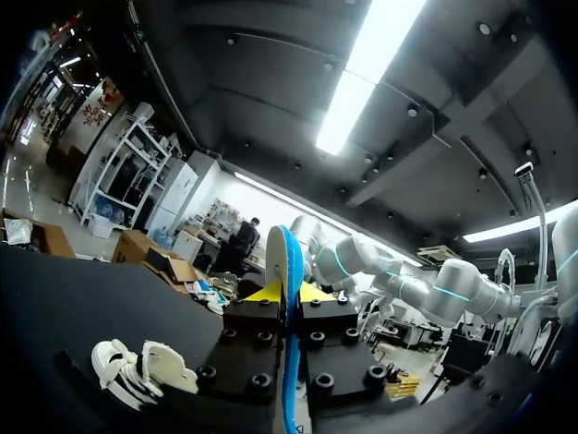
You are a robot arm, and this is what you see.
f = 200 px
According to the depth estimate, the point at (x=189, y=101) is 3.05 m from the camera.
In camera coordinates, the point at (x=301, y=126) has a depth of 3.40 m.
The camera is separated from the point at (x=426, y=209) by 3.70 m.
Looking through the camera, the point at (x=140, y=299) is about 0.42 m away.
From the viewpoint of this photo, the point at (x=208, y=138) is 4.44 m away.
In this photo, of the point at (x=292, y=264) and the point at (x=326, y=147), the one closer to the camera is the point at (x=292, y=264).
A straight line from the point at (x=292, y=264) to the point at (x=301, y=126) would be 3.72 m long.
